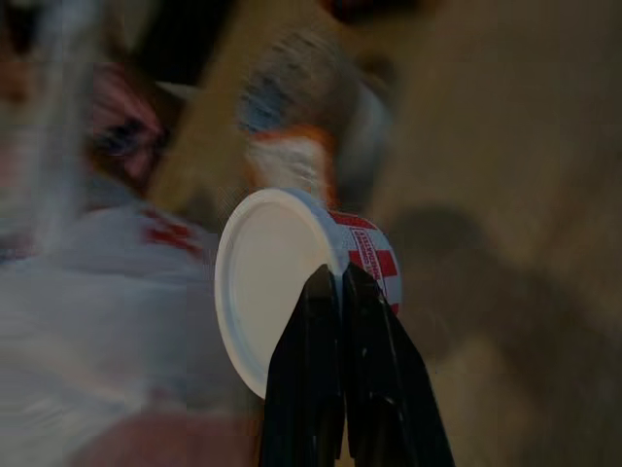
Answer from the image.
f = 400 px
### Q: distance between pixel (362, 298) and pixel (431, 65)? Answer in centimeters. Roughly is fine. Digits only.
18

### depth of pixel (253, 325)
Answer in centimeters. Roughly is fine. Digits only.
15

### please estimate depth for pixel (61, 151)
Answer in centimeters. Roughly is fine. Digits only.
20

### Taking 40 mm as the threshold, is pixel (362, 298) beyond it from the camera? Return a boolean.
true

